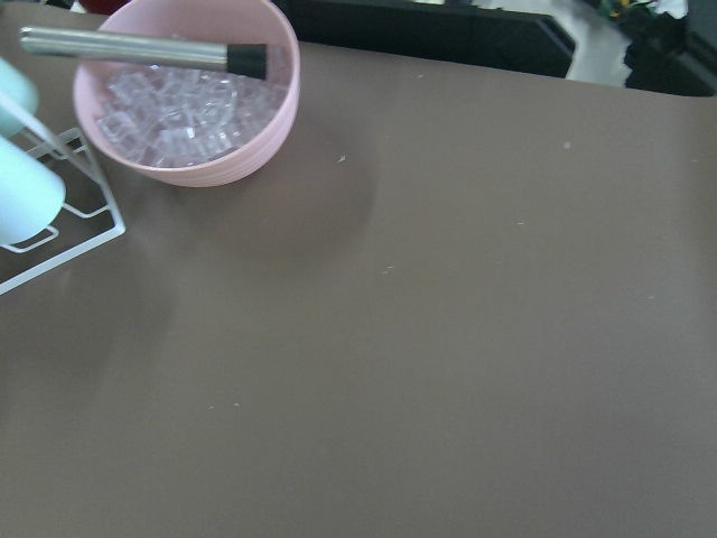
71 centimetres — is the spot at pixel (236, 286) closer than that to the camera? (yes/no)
yes
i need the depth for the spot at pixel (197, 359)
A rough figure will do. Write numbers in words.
forty-six centimetres
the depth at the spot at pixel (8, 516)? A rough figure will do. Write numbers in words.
forty-four centimetres
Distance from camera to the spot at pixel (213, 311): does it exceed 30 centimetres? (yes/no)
yes
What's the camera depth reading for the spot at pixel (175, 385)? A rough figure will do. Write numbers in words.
forty-six centimetres
